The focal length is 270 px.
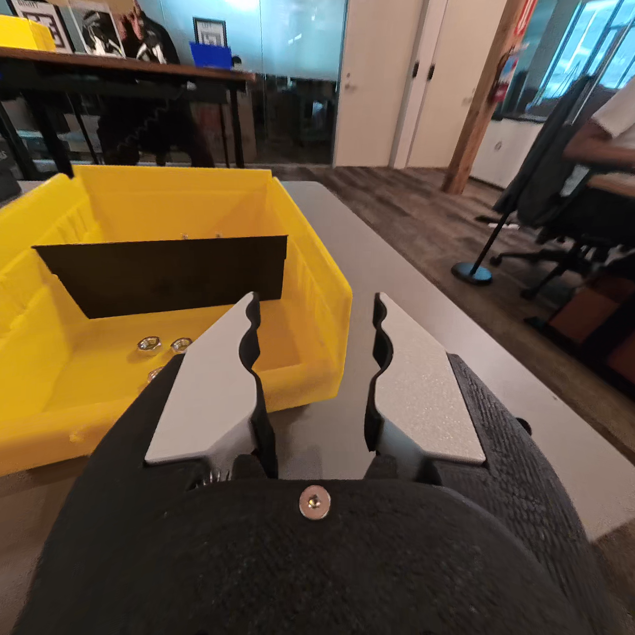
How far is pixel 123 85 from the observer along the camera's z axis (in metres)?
1.229

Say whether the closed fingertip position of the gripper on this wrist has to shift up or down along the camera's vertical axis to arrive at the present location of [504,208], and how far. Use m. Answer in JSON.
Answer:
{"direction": "up", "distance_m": 0.645}

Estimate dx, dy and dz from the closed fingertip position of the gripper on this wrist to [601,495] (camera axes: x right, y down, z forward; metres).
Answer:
(0.183, 0.128, 0.018)

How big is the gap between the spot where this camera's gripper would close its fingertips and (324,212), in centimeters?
42.6

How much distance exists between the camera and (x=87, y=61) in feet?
3.727

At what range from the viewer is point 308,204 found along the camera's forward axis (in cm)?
56.1

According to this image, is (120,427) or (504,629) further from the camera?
(120,427)

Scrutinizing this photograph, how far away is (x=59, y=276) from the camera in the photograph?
21.7 cm

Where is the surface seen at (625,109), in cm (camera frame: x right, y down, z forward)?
(129.1, -87.4, 111.8)

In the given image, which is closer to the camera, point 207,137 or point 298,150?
point 207,137

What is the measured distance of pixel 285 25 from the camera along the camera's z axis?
9.317ft

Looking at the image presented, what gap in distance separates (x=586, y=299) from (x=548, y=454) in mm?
1456

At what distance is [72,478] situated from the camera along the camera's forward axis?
0.158 metres

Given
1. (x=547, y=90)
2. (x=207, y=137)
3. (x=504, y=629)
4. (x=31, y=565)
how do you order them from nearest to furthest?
(x=504, y=629) < (x=31, y=565) < (x=207, y=137) < (x=547, y=90)

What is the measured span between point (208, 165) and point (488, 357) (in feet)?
6.929

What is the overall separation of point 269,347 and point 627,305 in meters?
1.451

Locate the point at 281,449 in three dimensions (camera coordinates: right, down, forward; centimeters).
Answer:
(-2.4, 8.9, 17.9)

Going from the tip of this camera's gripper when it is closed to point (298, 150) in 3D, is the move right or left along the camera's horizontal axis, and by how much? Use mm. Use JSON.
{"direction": "left", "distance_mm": 257}

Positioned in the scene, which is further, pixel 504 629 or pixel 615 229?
pixel 615 229

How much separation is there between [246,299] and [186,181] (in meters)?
0.278

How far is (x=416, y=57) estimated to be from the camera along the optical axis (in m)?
3.275

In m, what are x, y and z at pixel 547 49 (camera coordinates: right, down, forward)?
(2.916, -3.408, 3.383)

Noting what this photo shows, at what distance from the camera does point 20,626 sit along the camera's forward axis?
40mm

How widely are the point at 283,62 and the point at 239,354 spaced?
4.146 m

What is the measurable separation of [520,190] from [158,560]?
6.705ft

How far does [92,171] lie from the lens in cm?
28.8

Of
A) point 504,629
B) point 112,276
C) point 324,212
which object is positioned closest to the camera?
point 504,629
